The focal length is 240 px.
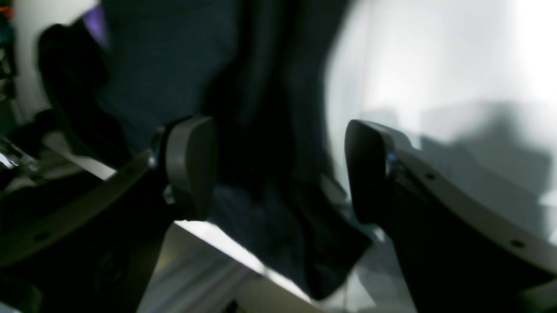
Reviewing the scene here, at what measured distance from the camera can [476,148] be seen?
8.3cm

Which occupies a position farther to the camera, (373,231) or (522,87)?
(373,231)

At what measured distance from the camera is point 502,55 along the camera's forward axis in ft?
0.23

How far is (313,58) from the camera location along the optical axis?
0.11 m

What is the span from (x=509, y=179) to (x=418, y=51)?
0.177 feet

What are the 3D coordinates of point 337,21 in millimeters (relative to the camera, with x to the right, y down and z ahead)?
(24, -56, 98)

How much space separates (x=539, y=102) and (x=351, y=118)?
5.5cm

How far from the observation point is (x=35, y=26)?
1.249 ft

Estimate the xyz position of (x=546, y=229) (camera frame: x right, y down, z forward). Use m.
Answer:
(0.090, 0.025, 0.078)

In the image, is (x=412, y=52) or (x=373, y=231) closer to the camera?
(x=412, y=52)

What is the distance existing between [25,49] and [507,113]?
74.7 centimetres

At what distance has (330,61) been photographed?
4.15 inches

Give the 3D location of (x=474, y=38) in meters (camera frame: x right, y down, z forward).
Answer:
(0.061, -0.037, 0.073)

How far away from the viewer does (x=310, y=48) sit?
10.8cm

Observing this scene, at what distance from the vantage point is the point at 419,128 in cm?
9.2

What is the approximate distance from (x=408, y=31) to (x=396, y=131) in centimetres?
3.6

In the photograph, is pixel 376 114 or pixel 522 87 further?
pixel 376 114

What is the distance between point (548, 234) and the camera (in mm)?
79

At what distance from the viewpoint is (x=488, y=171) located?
83 millimetres

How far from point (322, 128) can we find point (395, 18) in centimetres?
4.7

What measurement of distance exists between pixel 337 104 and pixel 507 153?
2.32 inches
